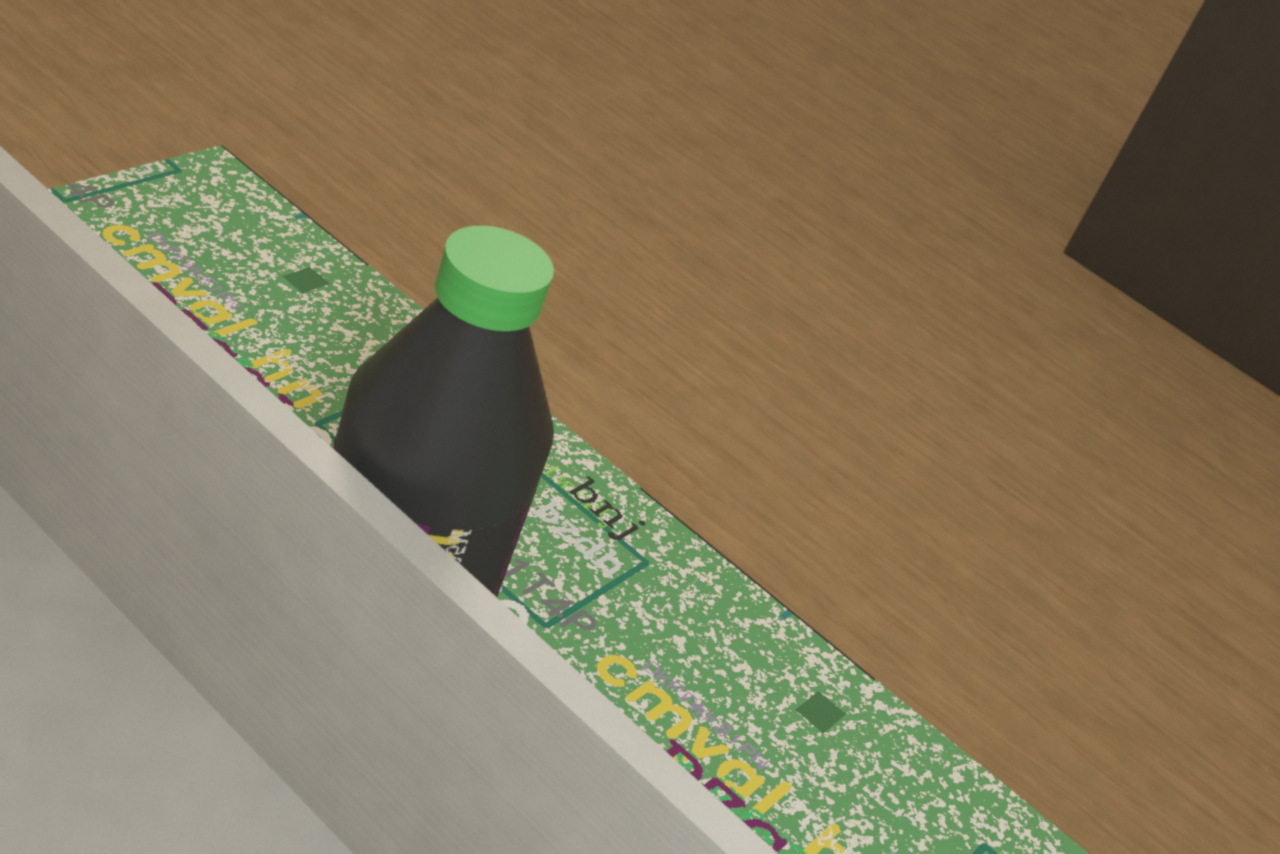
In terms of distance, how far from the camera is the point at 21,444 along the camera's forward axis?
21.62 inches

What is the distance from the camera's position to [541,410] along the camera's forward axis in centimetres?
46.9

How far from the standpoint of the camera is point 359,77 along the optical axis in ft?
8.571

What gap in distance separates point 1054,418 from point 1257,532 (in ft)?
1.092

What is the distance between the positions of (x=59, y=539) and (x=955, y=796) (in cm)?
32.8

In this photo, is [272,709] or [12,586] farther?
[12,586]

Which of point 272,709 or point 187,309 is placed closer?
point 272,709

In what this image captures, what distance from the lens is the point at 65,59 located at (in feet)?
7.842

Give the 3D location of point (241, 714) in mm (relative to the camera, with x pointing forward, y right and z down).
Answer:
(515, -125, 90)

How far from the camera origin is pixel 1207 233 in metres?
2.726

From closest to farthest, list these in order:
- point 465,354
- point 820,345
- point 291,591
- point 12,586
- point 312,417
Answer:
point 465,354 < point 291,591 < point 12,586 < point 312,417 < point 820,345

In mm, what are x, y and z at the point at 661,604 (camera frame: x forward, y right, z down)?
(630, 8, 68)

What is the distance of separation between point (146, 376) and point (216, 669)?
96mm

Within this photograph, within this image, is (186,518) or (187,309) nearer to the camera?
(186,518)

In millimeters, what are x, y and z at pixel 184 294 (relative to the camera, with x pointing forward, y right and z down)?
(684, -189, -55)

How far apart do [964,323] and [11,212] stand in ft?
7.286

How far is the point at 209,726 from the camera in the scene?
519 mm

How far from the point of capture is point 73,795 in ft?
1.593

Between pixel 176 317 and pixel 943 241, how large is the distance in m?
2.424

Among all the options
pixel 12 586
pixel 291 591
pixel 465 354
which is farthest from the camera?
pixel 12 586

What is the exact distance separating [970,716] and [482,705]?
1566 millimetres

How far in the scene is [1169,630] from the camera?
2.162 m

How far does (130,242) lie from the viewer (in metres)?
0.699
